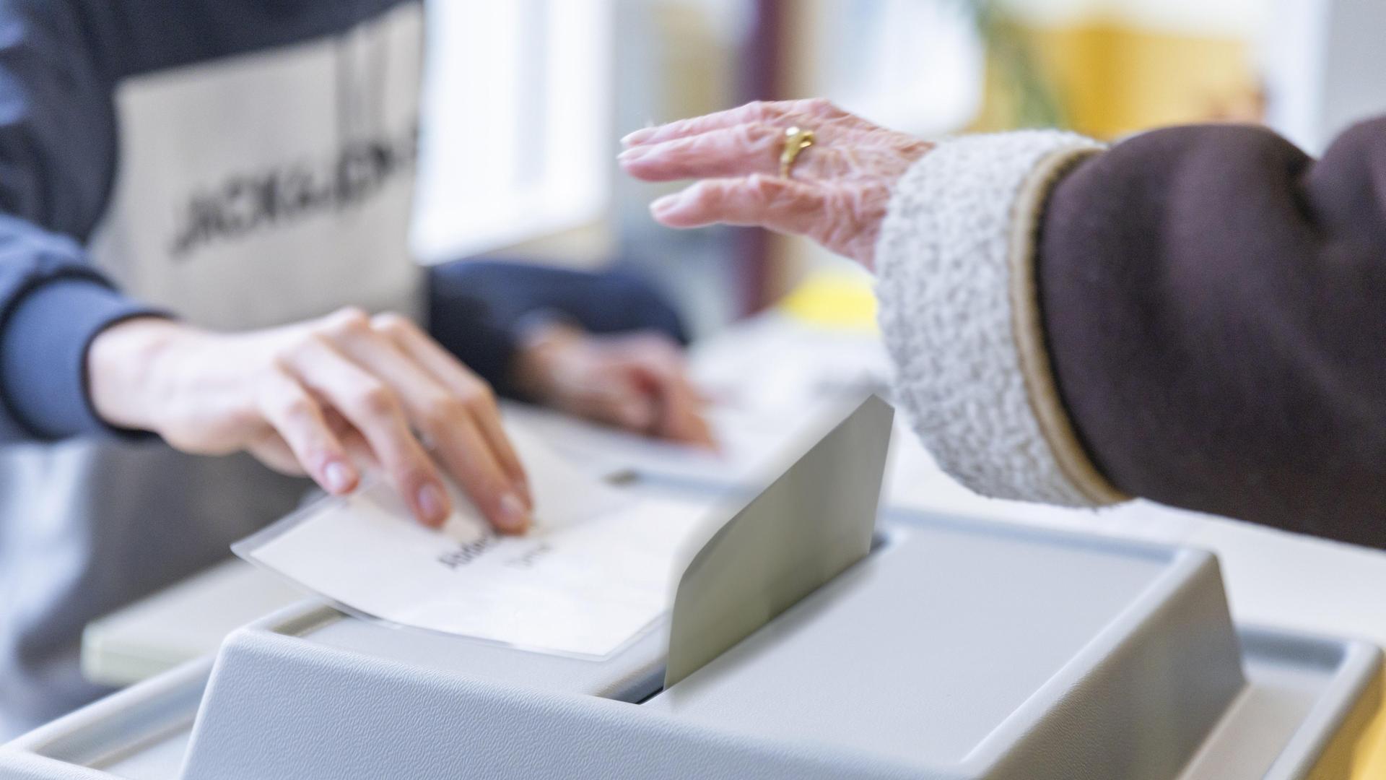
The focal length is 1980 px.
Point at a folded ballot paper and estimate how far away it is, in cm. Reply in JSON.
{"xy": [491, 572], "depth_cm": 84.9}
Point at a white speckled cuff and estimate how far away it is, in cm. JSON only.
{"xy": [982, 317], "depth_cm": 74.2}
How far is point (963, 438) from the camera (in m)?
0.771
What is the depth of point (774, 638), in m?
0.779
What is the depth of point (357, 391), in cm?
91.2
